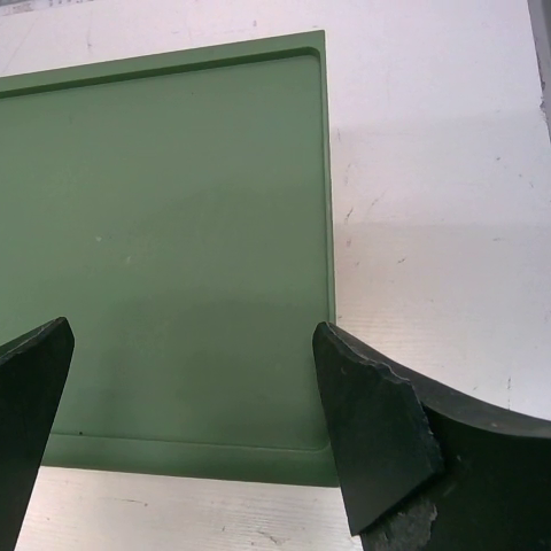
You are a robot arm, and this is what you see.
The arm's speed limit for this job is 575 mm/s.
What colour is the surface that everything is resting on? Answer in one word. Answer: White
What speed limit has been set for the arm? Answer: 575 mm/s.
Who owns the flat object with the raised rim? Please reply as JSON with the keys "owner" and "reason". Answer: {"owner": null, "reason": "The photo can't show who owns it."}
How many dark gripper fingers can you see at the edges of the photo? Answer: Two gripper fingers.
How far does the camera sit from the green top tray @ <119, 207> (cm)? Answer in a sentence. Answer: From where the picture was taken, the green top tray @ <119, 207> is about 19.5 centimeters away.
